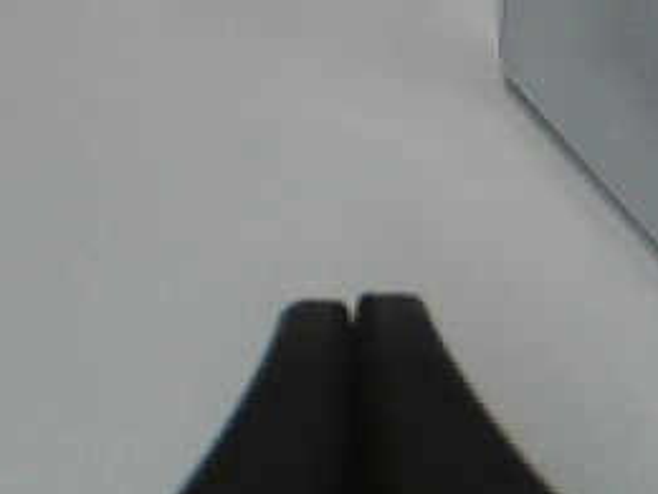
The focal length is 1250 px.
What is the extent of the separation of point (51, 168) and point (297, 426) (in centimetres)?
41.0

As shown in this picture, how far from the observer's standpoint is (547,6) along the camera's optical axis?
1.420 feet

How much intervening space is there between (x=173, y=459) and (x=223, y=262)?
0.248 feet

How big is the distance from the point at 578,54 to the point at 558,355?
103 millimetres

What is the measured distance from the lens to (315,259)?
0.456 meters

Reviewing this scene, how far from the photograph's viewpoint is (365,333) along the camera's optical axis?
0.113m

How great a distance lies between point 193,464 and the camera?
0.417 m

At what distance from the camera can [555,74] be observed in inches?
17.76

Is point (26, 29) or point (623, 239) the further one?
point (26, 29)

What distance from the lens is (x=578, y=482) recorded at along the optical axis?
1.322 feet

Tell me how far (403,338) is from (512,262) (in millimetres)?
343

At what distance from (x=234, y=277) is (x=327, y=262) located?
0.034m

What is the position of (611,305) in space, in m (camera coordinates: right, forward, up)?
(0.098, 0.437, -0.020)

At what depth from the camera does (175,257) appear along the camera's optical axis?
1.515 ft

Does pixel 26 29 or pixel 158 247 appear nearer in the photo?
pixel 158 247

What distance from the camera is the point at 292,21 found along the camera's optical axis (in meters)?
0.524

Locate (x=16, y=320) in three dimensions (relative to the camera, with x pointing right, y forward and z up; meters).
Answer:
(-0.110, 0.453, -0.025)

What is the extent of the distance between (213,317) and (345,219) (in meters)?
0.061

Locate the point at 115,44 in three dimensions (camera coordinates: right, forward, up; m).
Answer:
(-0.091, 0.525, 0.085)

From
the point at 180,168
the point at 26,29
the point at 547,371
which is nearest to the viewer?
the point at 547,371

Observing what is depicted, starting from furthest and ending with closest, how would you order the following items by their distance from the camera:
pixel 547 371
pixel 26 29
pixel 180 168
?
pixel 26 29
pixel 180 168
pixel 547 371

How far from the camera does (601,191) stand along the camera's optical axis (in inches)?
18.25
